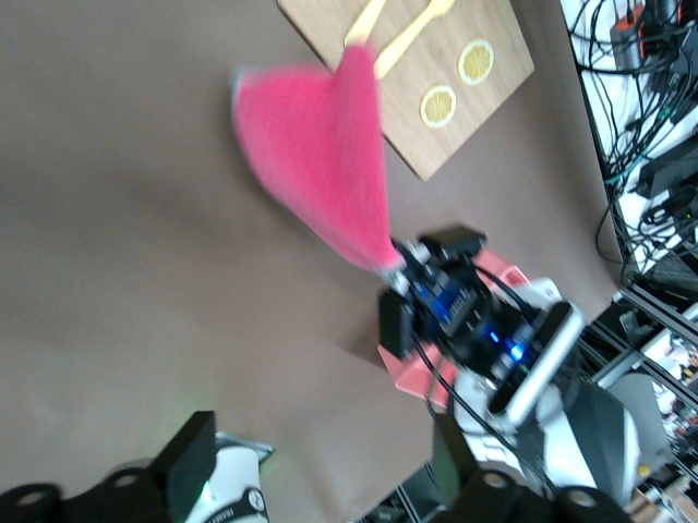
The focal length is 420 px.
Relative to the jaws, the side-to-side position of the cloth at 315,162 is 2.1 centimeters left.
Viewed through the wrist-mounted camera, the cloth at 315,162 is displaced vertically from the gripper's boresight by 13.3 centimeters up.
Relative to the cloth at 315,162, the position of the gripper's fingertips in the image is lower.
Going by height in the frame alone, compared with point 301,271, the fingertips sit lower.
